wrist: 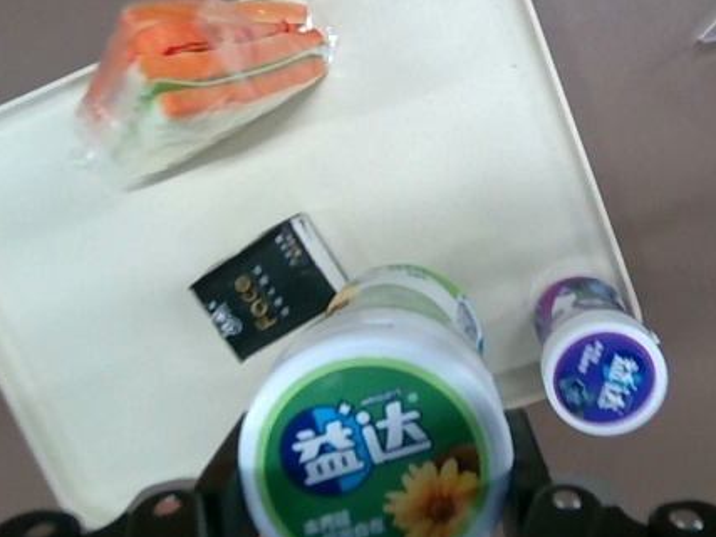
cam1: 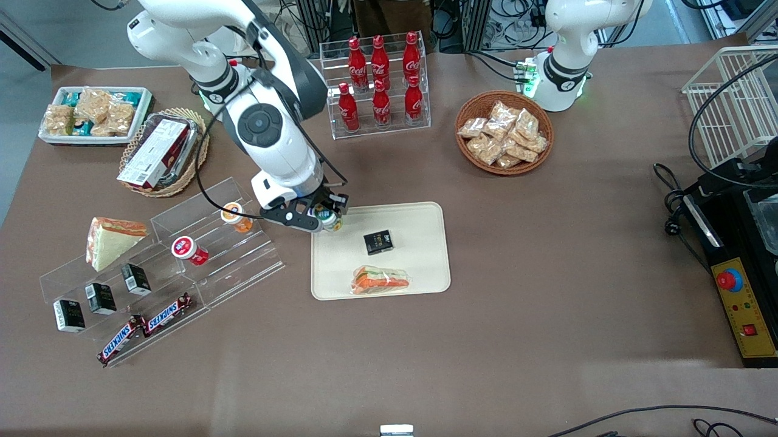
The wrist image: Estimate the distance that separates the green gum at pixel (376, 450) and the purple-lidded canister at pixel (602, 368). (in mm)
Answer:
around 183 mm
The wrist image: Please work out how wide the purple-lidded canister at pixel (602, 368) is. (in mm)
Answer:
around 52 mm
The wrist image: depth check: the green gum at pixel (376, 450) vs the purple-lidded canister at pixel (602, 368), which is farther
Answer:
the purple-lidded canister
